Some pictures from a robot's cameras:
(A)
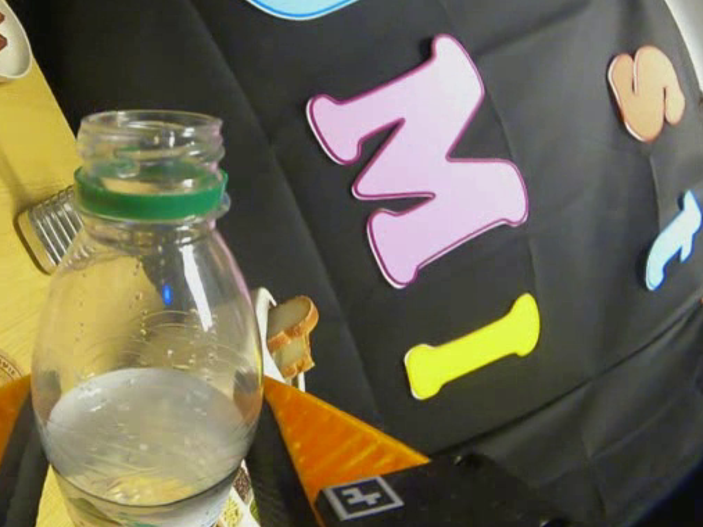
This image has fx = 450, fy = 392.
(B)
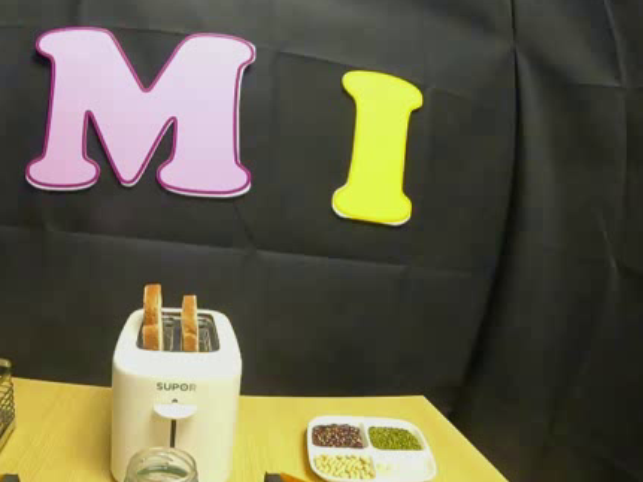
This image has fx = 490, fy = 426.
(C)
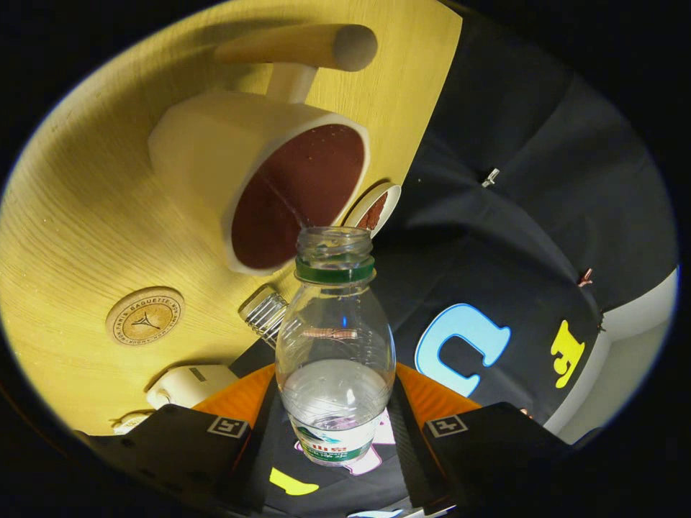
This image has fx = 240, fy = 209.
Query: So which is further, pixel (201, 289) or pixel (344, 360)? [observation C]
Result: Pixel (201, 289).
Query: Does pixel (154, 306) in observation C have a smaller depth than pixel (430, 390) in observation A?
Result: Yes.
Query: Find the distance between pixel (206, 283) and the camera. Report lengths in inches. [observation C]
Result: Approx. 9.4 inches.
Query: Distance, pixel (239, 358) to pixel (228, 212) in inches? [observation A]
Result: Approx. 23.4 inches.
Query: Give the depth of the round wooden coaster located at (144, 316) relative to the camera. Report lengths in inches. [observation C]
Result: Approx. 6.3 inches.
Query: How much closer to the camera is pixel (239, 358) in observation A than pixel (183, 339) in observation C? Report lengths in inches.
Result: 6.2 inches.
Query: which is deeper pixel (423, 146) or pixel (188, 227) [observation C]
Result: Pixel (423, 146).
